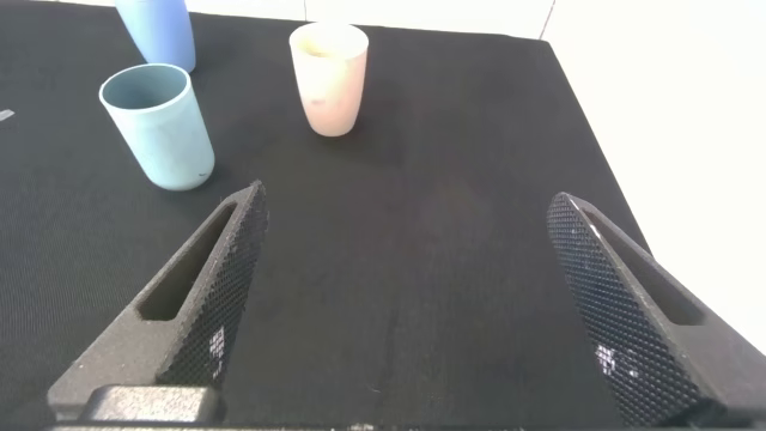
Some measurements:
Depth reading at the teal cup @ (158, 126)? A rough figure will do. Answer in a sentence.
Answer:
Measured from the camera, the teal cup @ (158, 126) is 32 centimetres away.
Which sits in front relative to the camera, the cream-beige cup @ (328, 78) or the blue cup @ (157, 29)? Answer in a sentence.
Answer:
For the cream-beige cup @ (328, 78) versus the blue cup @ (157, 29), closer to the camera is the cream-beige cup.
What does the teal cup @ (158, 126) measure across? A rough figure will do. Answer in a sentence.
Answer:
The teal cup @ (158, 126) is approximately 7 centimetres in width.
